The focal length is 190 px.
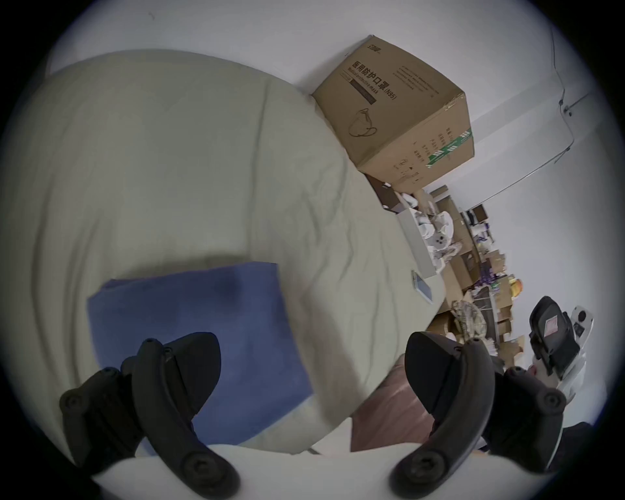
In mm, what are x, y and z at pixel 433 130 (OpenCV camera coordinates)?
(418, -418, 462)

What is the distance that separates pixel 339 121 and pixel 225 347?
33.55 inches

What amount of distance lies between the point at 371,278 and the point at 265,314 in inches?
10.31

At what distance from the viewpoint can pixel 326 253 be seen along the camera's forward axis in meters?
0.34

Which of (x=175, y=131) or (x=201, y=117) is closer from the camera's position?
(x=175, y=131)

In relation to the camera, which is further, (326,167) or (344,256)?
(326,167)

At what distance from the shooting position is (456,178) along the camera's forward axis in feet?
6.25

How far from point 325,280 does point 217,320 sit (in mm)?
185

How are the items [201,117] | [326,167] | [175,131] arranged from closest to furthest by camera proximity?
[175,131]
[201,117]
[326,167]

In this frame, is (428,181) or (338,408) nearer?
(338,408)

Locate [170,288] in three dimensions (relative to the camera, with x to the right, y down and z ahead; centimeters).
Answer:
(-14.6, 3.9, 15.1)

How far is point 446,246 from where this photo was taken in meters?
0.61

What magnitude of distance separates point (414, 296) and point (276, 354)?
478mm

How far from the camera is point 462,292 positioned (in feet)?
3.41

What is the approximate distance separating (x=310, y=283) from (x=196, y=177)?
0.783 feet

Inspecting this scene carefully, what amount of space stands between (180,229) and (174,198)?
48 mm

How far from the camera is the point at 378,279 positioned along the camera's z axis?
417 millimetres

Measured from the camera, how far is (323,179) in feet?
1.42

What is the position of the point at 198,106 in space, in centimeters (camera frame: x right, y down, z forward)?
(-24.7, -31.2, 26.7)

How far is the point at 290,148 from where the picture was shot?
0.40 m

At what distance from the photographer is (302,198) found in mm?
353

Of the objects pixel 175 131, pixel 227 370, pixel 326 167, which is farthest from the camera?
pixel 326 167

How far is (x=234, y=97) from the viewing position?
352 millimetres
